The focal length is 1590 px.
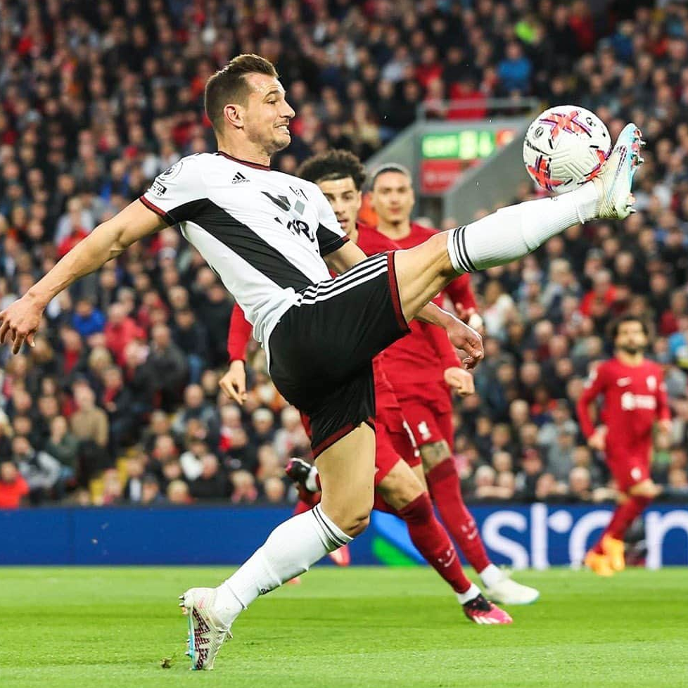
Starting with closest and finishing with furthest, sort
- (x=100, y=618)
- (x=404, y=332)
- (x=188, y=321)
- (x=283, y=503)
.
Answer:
(x=404, y=332) < (x=100, y=618) < (x=283, y=503) < (x=188, y=321)

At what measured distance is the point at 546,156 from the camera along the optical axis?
19.4 feet

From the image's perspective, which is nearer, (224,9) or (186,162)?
(186,162)

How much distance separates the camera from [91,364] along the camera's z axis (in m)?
18.8

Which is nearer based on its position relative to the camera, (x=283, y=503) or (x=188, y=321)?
(x=283, y=503)

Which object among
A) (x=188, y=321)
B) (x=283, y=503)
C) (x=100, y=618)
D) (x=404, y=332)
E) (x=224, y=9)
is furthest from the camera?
(x=224, y=9)

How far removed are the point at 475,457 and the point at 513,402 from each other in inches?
31.0

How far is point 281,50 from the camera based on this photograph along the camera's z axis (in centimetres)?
2288

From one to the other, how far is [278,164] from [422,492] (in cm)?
1274

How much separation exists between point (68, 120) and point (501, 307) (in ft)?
28.6

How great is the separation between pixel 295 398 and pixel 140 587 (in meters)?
6.22

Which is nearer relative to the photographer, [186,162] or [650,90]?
[186,162]

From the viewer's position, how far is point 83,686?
508 cm

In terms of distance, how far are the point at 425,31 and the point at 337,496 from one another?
16986mm

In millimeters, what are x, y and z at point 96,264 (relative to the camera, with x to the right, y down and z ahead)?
(-876, -282, 5611)

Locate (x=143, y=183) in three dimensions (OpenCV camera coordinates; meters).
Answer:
(-2.68, -2.15, 21.27)

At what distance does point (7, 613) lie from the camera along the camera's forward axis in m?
8.71

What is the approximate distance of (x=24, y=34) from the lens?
2557 cm

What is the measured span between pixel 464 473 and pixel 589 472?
1.28 metres

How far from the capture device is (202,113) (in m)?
22.6

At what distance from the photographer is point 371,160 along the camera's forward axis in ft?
69.1

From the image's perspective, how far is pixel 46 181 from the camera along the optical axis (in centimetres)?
2240

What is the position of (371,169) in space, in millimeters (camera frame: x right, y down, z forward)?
(356, -2287, 20845)
